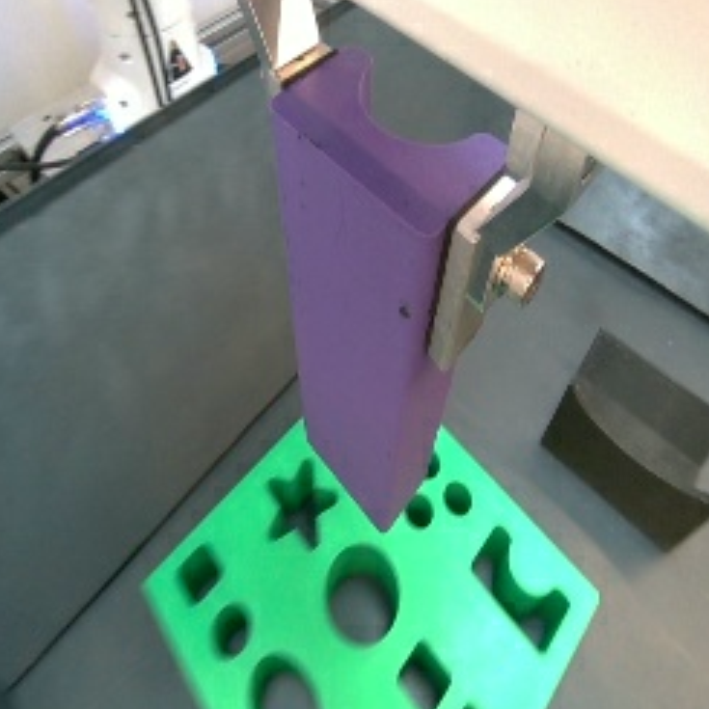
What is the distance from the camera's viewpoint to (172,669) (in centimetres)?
33.8

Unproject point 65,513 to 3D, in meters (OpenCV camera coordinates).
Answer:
(-0.224, 0.093, 0.343)

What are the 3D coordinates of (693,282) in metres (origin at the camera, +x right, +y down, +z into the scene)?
(0.370, -0.059, 0.499)

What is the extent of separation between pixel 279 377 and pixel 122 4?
1.121ft

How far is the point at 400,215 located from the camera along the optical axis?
4.39 inches

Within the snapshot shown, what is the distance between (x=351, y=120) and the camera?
13.1cm

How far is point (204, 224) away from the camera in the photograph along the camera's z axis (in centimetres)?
40.1

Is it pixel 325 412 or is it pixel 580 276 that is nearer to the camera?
pixel 325 412

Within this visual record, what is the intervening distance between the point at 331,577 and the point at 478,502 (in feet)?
0.394

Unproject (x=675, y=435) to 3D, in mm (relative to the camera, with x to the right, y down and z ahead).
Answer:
(296, 56, 421)

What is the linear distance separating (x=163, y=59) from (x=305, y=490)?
398mm

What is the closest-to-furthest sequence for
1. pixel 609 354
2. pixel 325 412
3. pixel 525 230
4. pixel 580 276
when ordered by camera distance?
1. pixel 525 230
2. pixel 325 412
3. pixel 609 354
4. pixel 580 276

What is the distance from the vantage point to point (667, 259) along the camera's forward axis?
20.06 inches

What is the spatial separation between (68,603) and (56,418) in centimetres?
10.9

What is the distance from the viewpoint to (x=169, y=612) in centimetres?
31.0

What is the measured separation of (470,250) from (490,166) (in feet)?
0.076

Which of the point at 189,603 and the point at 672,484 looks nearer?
the point at 189,603

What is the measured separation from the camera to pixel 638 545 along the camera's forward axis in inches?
15.24

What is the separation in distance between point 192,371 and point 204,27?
0.669 metres

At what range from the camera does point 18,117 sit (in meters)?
0.732

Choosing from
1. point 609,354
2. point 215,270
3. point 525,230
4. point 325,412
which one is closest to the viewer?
point 525,230

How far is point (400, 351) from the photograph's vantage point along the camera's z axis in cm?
14.1

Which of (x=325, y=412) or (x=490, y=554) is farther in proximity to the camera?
(x=490, y=554)
